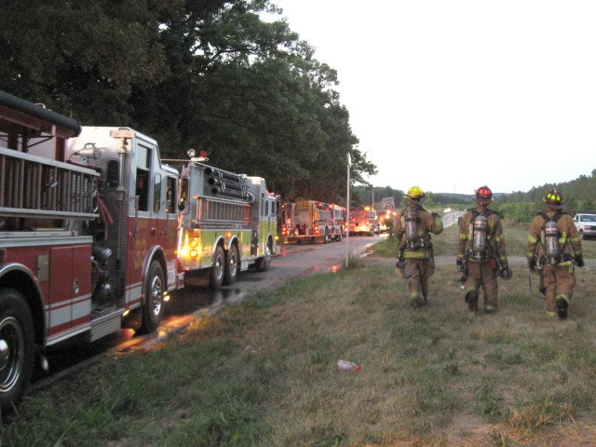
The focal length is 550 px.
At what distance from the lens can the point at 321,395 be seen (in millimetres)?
4391

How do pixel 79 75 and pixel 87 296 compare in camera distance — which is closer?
pixel 87 296

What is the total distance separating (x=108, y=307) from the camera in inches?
260

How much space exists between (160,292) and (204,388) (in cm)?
383

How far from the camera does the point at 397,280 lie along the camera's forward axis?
11.2 meters

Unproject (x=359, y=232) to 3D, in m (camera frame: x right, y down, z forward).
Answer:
(5.62, 0.80, 50.09)

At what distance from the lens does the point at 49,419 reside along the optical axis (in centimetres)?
403

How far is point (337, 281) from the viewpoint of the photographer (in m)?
11.7

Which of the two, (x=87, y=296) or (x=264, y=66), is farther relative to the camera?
(x=264, y=66)

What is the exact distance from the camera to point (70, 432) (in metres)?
3.83

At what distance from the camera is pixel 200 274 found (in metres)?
12.5

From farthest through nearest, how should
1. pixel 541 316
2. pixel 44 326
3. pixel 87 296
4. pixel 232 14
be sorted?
pixel 232 14 → pixel 541 316 → pixel 87 296 → pixel 44 326

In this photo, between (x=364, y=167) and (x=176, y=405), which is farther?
(x=364, y=167)

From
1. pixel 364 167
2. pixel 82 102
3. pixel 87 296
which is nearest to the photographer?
pixel 87 296

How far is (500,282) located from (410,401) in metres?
7.53

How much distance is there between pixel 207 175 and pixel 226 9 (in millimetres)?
12838

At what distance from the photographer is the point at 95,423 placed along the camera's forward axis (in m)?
4.02

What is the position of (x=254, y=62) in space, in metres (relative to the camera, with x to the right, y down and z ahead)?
(-1.85, -6.87, 23.61)

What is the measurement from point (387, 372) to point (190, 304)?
6.45m

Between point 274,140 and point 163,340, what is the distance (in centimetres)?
1927

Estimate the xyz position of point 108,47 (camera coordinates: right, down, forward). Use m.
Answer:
(-3.53, -3.29, 10.29)

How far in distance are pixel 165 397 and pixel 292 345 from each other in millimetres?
1995

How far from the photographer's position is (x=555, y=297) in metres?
7.14
